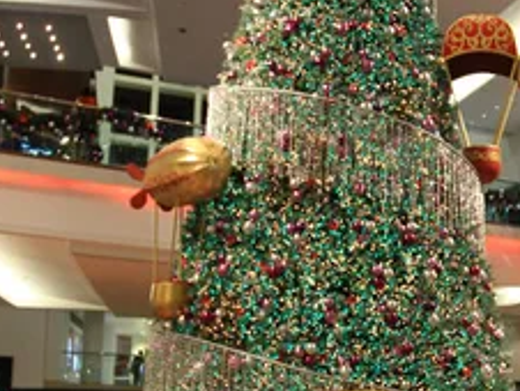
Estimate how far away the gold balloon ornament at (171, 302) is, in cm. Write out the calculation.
Endpoints: (169, 278), (169, 322)
True span ≈ 14.7 cm
Apparent span = 322 − 278 = 44 px
Focal length ≈ 970 px
Depth = focal length × true span / apparent span = 970 × 14.7 / 44 = 324.1 cm
